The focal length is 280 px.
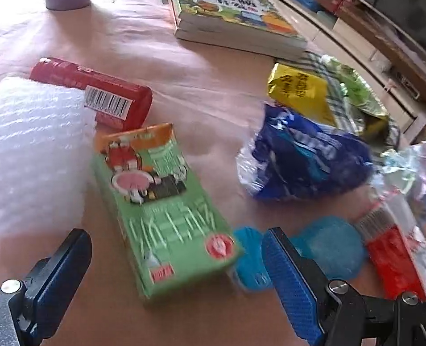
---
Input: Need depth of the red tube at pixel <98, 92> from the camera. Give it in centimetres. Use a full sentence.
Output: The photo places the red tube at pixel <98, 92> at a depth of 16 cm.
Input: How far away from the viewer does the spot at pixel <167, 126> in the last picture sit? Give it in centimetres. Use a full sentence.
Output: The distance from the camera to the spot at pixel <167, 126> in the last picture is 15 cm.
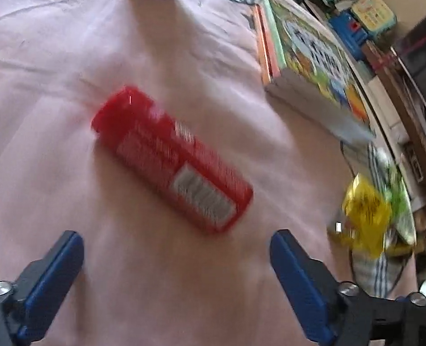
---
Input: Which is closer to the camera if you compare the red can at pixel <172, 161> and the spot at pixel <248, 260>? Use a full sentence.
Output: Comparing how far the red can at pixel <172, 161> and the spot at pixel <248, 260> are from the camera, the nearer is the red can at pixel <172, 161>.
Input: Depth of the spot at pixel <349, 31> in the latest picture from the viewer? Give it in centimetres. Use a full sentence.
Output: Relative to the camera, the spot at pixel <349, 31> in the latest picture sits at a depth of 115 cm.
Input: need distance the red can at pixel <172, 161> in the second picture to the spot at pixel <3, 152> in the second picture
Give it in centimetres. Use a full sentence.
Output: The vector from the red can at pixel <172, 161> in the second picture to the spot at pixel <3, 152> in the second picture has a length of 8 cm.
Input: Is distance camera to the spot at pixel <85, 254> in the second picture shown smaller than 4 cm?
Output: no
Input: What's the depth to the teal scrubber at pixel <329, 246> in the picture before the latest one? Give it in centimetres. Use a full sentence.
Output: The range from the camera to the teal scrubber at pixel <329, 246> in the picture before the latest one is 15 cm.
